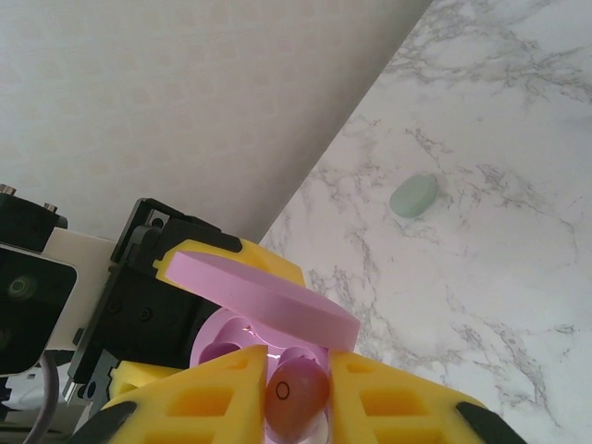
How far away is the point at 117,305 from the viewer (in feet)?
0.521

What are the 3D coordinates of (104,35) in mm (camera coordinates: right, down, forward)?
(-268, -259, 497)

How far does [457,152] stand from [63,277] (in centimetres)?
45.3

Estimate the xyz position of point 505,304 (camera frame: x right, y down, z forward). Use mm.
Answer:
(206, 82, 355)

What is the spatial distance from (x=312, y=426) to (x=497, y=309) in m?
0.339

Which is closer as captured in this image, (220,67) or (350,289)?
(350,289)

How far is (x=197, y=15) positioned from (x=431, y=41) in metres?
0.368

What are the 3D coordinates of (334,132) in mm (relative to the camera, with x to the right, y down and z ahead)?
(75, -183, 742)

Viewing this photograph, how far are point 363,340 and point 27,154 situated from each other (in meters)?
0.547

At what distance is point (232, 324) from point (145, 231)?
0.202 ft

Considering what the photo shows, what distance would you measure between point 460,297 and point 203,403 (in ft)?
1.238

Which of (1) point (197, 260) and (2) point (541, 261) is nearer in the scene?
(1) point (197, 260)

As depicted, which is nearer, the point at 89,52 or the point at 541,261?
the point at 541,261

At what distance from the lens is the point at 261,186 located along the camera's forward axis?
0.731m

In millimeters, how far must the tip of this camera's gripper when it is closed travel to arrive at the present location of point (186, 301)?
101

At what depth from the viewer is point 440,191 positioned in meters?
0.459

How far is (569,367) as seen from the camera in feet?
0.991

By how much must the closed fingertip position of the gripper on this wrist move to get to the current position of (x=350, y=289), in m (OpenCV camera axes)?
(0.072, 0.058, 0.412)

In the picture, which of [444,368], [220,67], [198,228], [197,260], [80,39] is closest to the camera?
[197,260]

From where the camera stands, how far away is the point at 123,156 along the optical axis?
1.926 ft

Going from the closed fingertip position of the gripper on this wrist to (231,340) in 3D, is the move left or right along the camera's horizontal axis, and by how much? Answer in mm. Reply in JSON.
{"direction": "left", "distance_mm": 24}

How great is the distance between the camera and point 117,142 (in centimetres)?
57.2

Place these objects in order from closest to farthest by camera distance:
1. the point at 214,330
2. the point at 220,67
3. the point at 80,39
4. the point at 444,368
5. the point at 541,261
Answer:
the point at 214,330
the point at 541,261
the point at 444,368
the point at 80,39
the point at 220,67

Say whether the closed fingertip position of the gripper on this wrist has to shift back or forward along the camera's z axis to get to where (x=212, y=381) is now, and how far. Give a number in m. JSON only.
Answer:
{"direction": "back", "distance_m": 0.023}

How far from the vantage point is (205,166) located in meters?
0.659

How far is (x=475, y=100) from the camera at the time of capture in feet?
1.549

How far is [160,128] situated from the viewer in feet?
1.937
